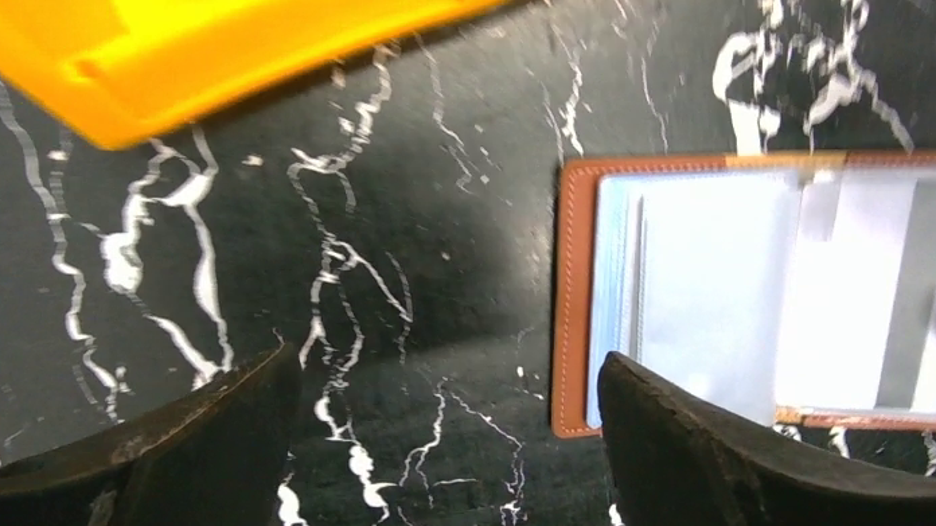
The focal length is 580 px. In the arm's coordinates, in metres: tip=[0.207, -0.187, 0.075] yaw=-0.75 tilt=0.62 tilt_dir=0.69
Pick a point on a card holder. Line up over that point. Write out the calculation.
Card holder: at (786, 275)
Going straight down, the gripper lands at: (430, 296)
Error right in the picture ≈ 0.127 m
Error up in the picture ≈ 0.009 m
Picture right, in the arm's axes = (cos(yaw), sin(yaw)) = (cos(-0.75), sin(-0.75)) = (0.732, -0.682)
Picture up, in the arm's axes = (-sin(yaw), cos(yaw)) = (0.682, 0.732)
Move = error right · picture right + error up · picture up = 0.127 · (0.732, -0.682) + 0.009 · (0.682, 0.732) = (0.099, -0.080) m
New position = tip + move = (0.207, -0.187) + (0.099, -0.080) = (0.306, -0.267) m
Distance to move = √(0.099² + (-0.080)²) = 0.127 m
Lined up before moving (within 0.02 m)? 0.127 ≥ 0.02, so no
